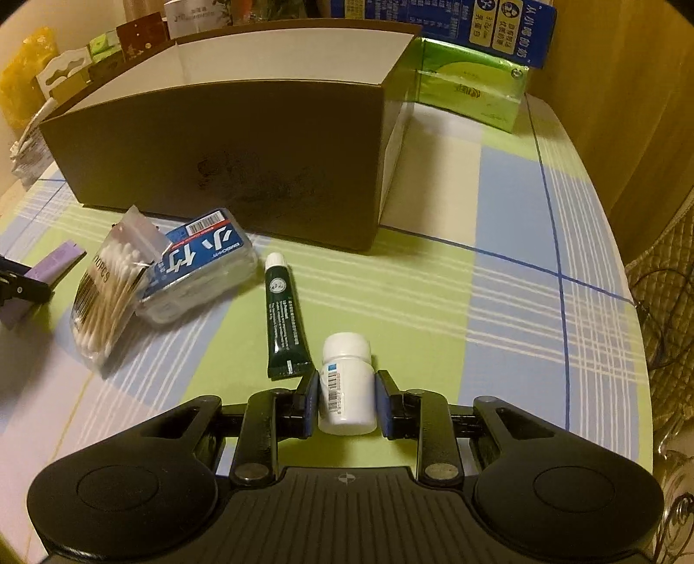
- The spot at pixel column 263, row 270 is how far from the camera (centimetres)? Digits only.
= 21.4
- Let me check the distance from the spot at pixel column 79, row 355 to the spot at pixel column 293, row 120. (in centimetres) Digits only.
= 21.1
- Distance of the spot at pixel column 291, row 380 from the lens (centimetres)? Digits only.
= 17.1
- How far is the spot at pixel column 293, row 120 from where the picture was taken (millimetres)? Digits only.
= 146
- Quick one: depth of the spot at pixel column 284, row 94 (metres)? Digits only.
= 0.133
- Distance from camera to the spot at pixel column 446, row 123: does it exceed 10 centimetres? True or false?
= true
